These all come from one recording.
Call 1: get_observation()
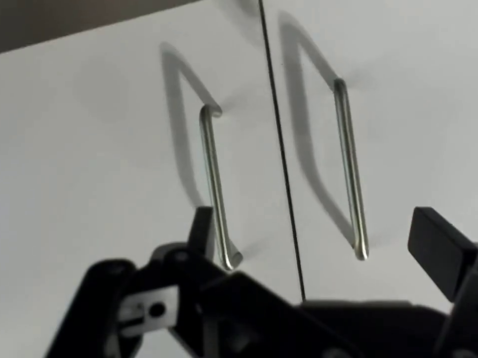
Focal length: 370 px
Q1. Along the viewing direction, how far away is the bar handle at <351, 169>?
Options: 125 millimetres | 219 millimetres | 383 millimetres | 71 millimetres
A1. 219 millimetres

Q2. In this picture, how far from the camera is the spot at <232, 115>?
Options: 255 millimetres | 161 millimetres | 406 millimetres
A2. 255 millimetres

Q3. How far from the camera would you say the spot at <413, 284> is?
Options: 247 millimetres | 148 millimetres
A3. 247 millimetres

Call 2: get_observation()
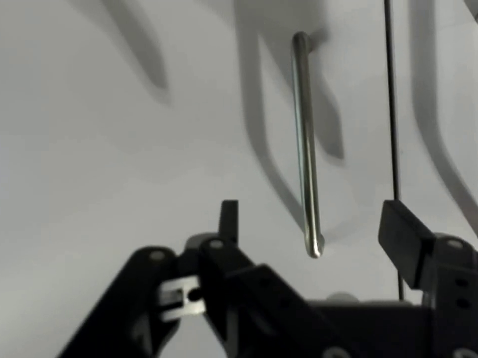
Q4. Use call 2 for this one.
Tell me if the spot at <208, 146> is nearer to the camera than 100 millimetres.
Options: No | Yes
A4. No

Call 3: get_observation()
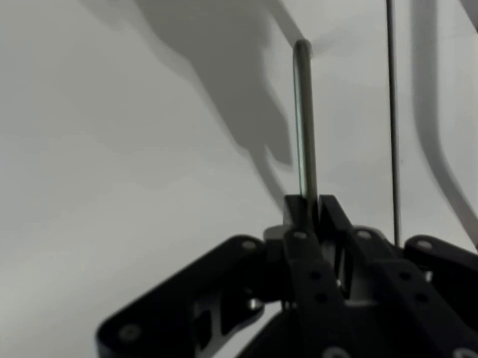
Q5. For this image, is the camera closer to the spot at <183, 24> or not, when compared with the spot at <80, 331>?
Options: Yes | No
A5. Yes

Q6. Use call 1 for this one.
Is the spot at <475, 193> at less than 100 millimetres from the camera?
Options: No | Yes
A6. No

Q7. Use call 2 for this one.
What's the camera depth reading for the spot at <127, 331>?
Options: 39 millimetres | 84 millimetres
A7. 84 millimetres

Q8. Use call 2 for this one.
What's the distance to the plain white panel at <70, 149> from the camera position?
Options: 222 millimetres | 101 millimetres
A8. 222 millimetres

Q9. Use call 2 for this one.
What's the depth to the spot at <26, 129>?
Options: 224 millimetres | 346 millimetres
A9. 224 millimetres

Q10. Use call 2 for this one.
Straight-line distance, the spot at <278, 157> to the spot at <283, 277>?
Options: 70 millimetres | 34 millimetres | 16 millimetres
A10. 70 millimetres

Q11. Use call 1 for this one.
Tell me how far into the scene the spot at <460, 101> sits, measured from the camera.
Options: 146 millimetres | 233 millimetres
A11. 233 millimetres

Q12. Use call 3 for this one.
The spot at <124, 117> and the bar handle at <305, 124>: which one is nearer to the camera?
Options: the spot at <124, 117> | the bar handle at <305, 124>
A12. the bar handle at <305, 124>

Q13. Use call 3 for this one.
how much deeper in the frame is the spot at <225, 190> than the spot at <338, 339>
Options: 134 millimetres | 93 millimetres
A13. 134 millimetres

